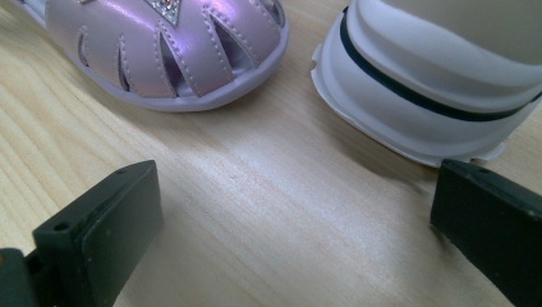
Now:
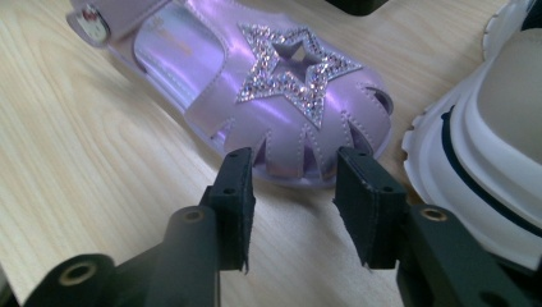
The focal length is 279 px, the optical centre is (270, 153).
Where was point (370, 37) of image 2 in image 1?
out of view
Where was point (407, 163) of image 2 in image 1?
[314, 71]
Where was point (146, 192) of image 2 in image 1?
[21, 133]
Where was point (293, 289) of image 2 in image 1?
[185, 217]
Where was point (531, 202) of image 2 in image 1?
[422, 69]
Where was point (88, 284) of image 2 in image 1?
on the gripper
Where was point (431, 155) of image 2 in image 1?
[331, 51]
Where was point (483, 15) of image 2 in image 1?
out of view
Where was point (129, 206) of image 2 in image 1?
out of view
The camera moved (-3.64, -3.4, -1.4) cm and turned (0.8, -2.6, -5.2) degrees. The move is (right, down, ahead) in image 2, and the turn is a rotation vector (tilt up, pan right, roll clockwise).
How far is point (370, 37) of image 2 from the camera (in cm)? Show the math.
In image 1: out of view, so can't triangulate
Estimated depth: about 18.2 cm
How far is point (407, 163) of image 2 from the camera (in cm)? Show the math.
In image 1: (314, 71)
Lens distortion: small
Corrected for the turn = (314, 71) rotated by (-0.8, 2.6, 5.2) degrees = (334, 79)
Disparity in y = 79 - 163 = -84 px
Pixels from centre = 79 - 153 = -74 px
Depth = (focal length * move down - pixels from centre * move ahead) / disparity = (279 * (-3.4) - (-74) * (-1.4)) / (-84) = (-948.6 - 103.6) / (-84) = -1052.2 / (-84) = 12.5 cm
